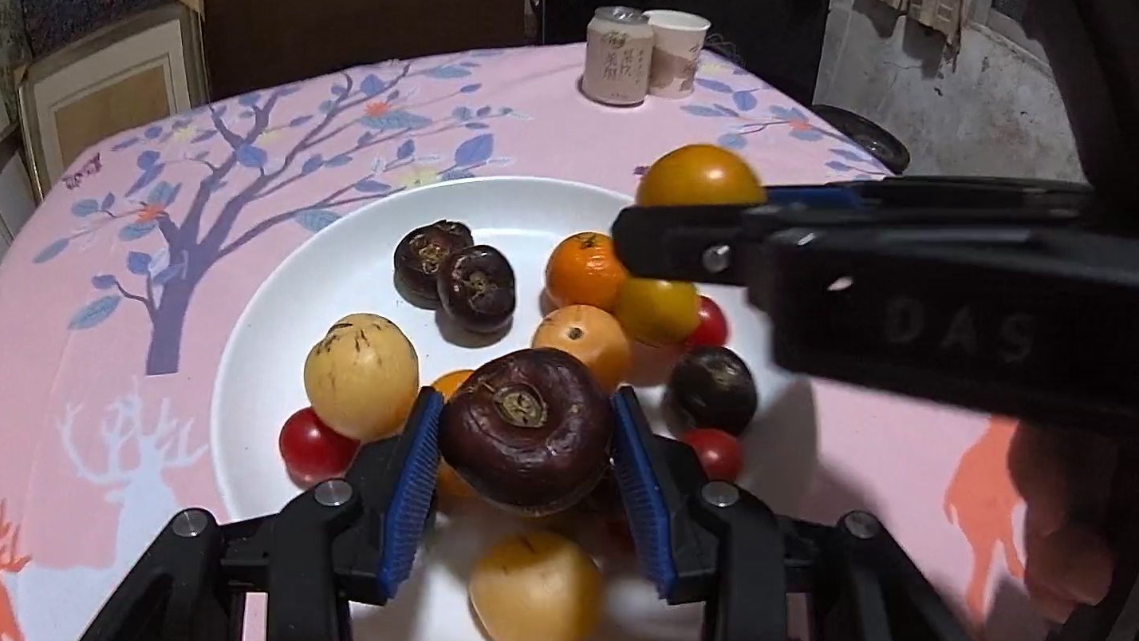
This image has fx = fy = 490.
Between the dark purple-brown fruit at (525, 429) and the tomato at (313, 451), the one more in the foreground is the dark purple-brown fruit.
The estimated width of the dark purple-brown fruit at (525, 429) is 4 cm.
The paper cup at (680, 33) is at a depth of 43 cm.
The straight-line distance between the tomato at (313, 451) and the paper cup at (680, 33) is 47 cm.
